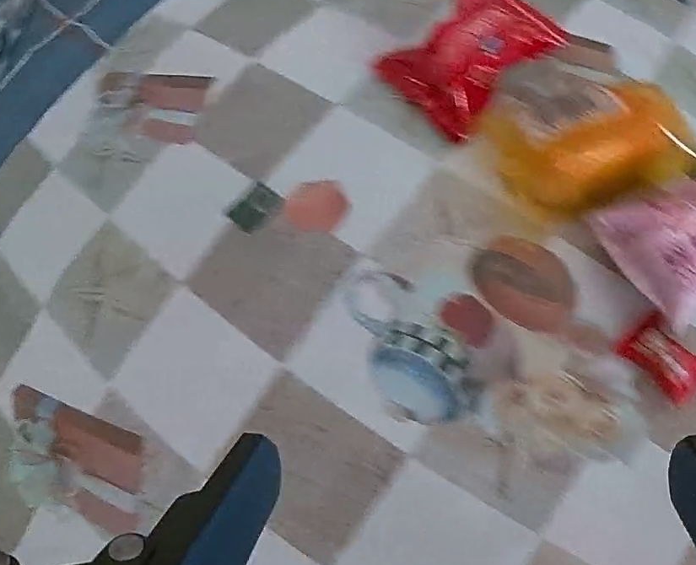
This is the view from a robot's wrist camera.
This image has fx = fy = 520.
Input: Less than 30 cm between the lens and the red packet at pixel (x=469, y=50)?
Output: yep
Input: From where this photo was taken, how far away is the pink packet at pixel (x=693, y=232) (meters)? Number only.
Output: 0.190
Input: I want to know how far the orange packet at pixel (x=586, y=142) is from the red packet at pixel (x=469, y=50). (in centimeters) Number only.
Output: 7.4
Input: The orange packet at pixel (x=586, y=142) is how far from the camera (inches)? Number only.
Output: 8.0
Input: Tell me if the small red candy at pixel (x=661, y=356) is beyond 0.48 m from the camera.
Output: nope
